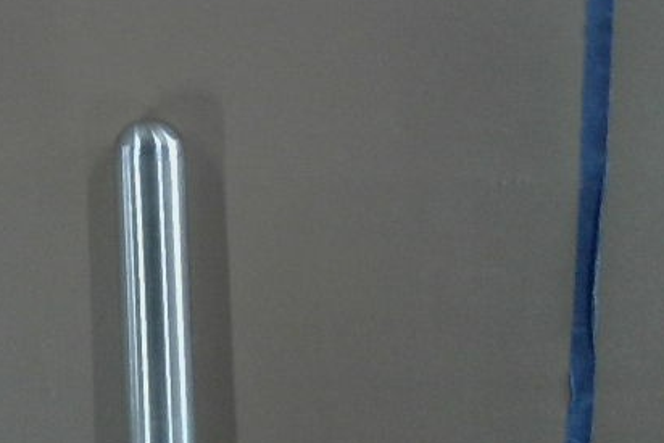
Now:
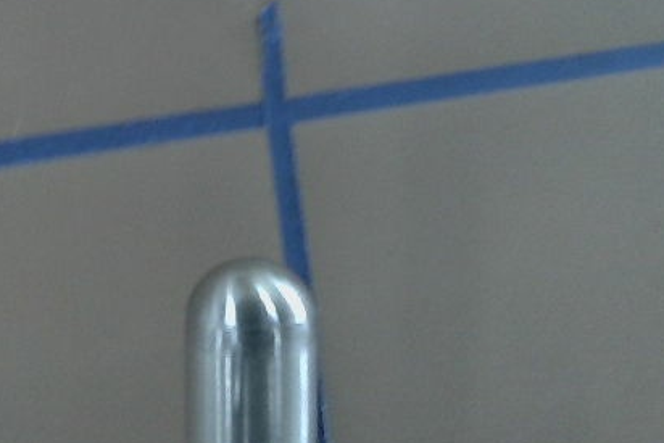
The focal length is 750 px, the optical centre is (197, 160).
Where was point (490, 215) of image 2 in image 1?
out of view
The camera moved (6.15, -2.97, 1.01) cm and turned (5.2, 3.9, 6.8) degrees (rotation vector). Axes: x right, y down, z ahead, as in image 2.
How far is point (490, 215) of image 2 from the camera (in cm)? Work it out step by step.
In image 1: out of view, so can't triangulate
Depth ≈ 27.2 cm
